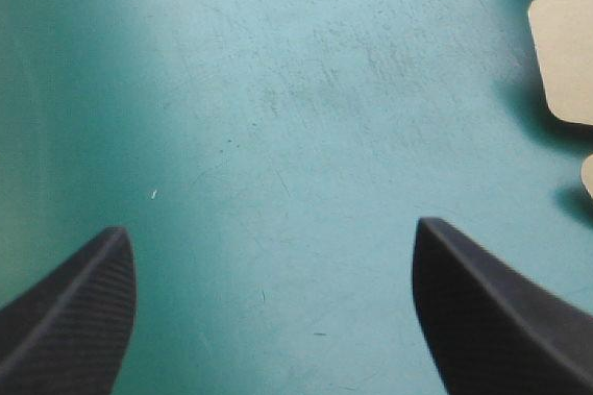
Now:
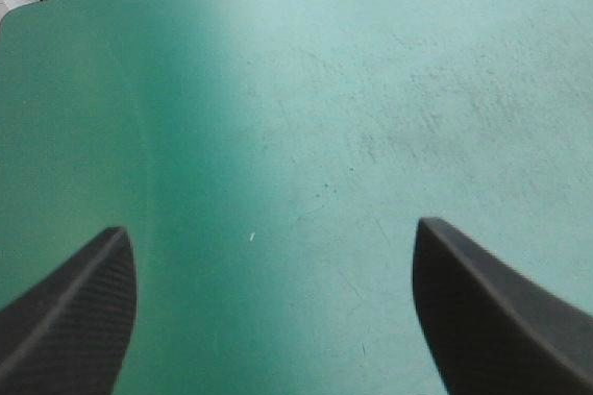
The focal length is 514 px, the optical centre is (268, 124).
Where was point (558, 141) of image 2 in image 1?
[444, 93]
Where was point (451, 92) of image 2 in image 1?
[351, 47]
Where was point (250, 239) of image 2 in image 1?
[152, 196]
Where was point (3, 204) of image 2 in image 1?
out of view
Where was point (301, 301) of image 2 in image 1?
[204, 254]
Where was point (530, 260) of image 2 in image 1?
[416, 203]
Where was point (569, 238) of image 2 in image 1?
[450, 181]
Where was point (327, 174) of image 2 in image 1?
[231, 129]
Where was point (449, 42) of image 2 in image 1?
out of view
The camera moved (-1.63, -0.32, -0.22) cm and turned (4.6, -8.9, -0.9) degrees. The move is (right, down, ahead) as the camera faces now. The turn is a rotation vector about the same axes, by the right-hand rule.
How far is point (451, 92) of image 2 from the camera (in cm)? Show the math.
Same point in image 1: (351, 47)
Lens distortion: small
Without the rotation = (351, 47) rotated by (-4.6, 8.9, 0.9) degrees = (436, 89)
Parallax in x = 436 - 451 = -15 px
Pixels from centre = 436 - 268 = 168 px
Depth = (focal length * move right - pixels from centre * move ahead) / parallax = (514 * (-1.63) - 168 * (-0.22)) / (-15) = (-837.82 - (-36.96)) / (-15) = -800.86 / (-15) = 53.4 cm
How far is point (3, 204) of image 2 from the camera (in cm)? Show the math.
Same point in image 1: out of view, so can't triangulate
Estimated depth: about 52.5 cm
